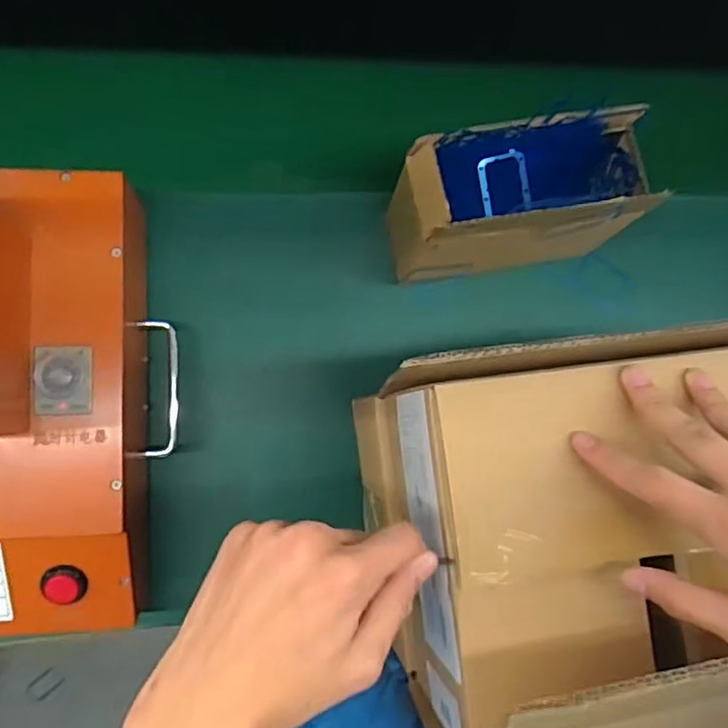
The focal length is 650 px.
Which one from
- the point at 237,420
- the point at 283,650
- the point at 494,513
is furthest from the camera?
the point at 237,420

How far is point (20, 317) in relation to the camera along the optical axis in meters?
0.450

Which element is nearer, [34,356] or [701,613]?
[701,613]

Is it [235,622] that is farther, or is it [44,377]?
[44,377]

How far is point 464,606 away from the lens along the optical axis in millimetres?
320

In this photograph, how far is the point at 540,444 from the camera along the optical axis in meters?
0.332

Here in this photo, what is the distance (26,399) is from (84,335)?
2.30 inches

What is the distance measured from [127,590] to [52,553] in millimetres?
60

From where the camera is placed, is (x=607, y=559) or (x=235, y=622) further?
(x=607, y=559)

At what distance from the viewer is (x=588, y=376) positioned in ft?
1.106

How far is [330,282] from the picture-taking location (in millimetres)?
597

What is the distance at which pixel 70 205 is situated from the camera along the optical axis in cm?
47.2

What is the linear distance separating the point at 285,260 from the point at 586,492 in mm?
357

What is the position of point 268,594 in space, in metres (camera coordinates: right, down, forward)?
(-0.040, 0.096, 0.270)

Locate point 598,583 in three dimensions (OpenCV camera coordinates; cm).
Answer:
(12.1, 11.3, 33.2)

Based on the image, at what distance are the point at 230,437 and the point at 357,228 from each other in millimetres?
223

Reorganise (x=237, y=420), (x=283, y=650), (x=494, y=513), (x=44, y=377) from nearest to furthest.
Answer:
(x=283, y=650) → (x=494, y=513) → (x=44, y=377) → (x=237, y=420)

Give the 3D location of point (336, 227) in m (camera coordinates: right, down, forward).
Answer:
(-0.025, -0.124, 0.589)

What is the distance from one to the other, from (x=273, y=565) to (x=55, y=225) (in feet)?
1.074

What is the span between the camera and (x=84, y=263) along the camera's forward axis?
468 mm

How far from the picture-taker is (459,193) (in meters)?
0.527

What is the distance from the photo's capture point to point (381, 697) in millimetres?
428
